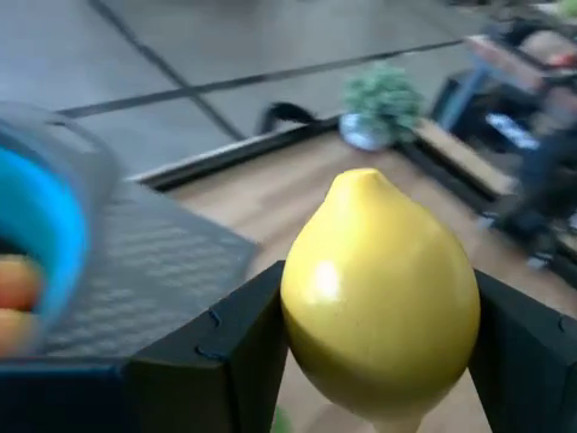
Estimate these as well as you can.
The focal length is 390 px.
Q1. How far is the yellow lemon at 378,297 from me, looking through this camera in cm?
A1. ~6.9 centimetres

